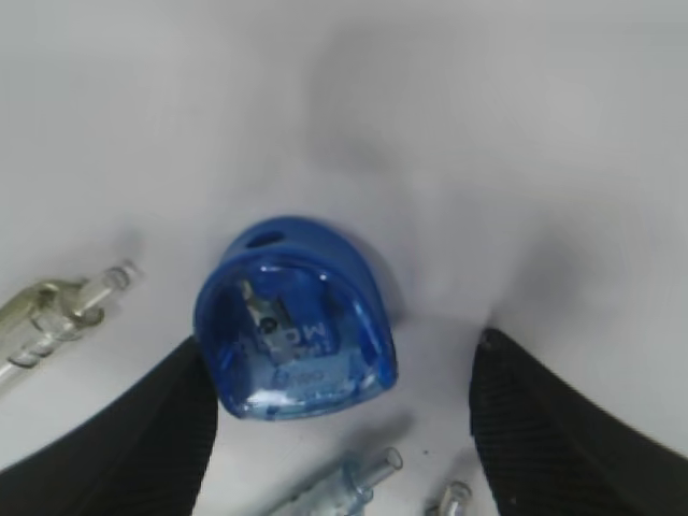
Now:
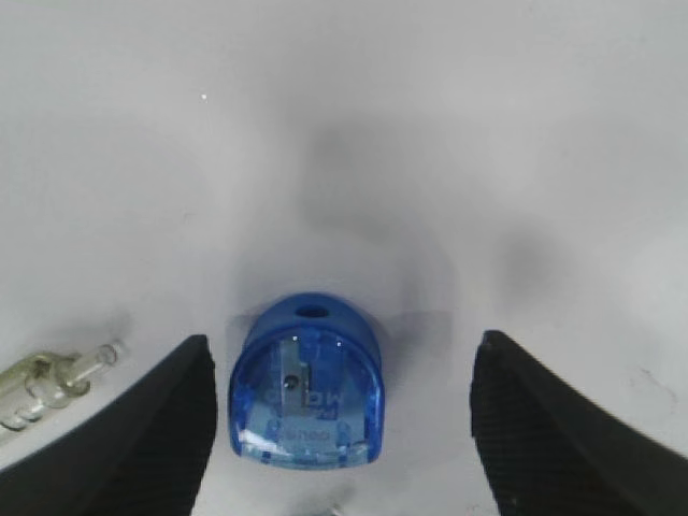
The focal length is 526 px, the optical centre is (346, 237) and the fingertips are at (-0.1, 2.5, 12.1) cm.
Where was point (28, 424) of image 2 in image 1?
[39, 359]
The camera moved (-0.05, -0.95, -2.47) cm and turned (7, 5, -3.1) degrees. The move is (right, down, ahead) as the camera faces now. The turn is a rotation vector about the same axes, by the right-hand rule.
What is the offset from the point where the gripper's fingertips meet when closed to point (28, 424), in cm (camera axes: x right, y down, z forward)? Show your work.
In image 1: (39, 359)
Lens distortion: small
With the camera's turn undone = (39, 359) rotated by (-7, -5, 3.1) degrees = (-48, 419)
Shift in x = -48 - 28 = -76 px
Pixels from centre = -48 - 346 = -394 px
Depth = (focal length * move right - pixels from centre * move ahead) / shift = (526 * (-0.05) - (-394) * (-2.47)) / (-76) = (-26.3 - 973.18) / (-76) = -999.48 / (-76) = 13.2 cm
Right of the camera = (x - centre x) * depth / focal length = (28 - 346) * 13.2 / 526 = -8.0 cm
Down from the camera = (y - centre y) * depth / focal length = (424 - 237) * 13.2 / 526 = 4.7 cm
Offset = (right, down, depth) - fingertips = (-8.0, 4.7, 13.2) - (-0.1, 2.5, 12.1) = (-7.9, 2.2, 1.1) cm
Between the fingers? no
